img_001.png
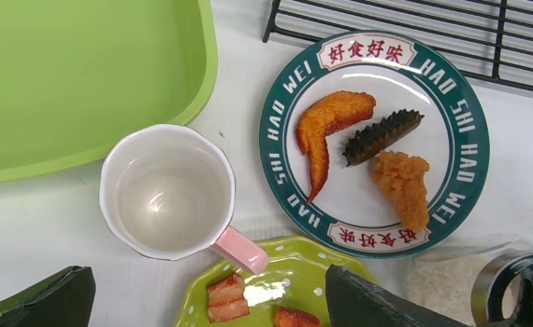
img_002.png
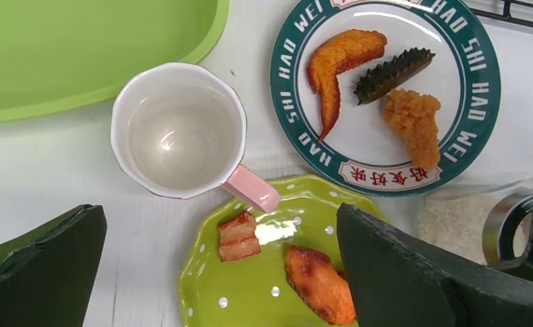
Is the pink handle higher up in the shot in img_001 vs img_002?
no
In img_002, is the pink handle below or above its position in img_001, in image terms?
above
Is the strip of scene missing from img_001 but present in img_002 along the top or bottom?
bottom
